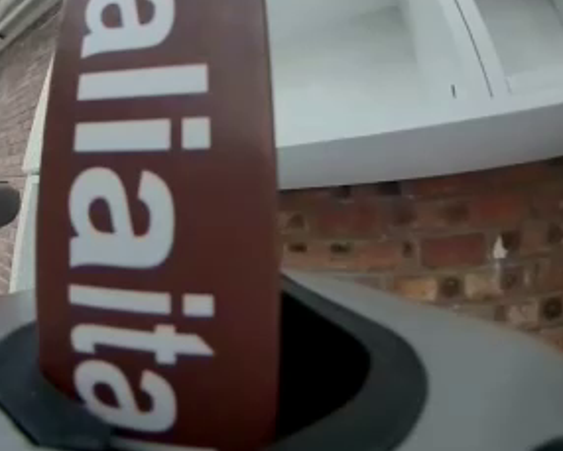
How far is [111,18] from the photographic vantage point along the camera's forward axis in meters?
0.05

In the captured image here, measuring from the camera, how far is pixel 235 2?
0.05 meters

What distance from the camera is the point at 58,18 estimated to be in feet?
3.56

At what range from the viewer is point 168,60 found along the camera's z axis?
50mm

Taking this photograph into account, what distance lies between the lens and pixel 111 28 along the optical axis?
1.81 inches

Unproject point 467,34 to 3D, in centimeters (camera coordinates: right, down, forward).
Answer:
(17.7, -15.1, 21.9)

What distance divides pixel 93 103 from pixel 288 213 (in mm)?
546

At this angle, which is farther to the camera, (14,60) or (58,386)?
(14,60)

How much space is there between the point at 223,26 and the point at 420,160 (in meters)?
0.36

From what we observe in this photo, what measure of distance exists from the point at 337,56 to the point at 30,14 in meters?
2.20

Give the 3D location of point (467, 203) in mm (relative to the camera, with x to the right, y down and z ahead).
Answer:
(310, -19, 490)

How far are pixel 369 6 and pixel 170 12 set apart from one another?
56.3cm

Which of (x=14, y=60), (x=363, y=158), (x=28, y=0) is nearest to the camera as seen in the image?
(x=363, y=158)

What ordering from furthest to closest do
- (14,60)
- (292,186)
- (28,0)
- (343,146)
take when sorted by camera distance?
(14,60) > (28,0) > (292,186) > (343,146)

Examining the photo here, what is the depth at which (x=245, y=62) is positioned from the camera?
53 mm

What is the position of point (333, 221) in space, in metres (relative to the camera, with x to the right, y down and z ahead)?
(0.094, -0.006, 0.564)

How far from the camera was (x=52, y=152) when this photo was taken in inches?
1.93

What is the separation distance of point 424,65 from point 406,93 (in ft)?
0.23

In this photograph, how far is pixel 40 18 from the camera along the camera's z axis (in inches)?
47.57

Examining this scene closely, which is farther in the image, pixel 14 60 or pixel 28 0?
pixel 14 60

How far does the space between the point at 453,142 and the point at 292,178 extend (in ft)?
0.73

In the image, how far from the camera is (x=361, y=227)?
21.62 inches
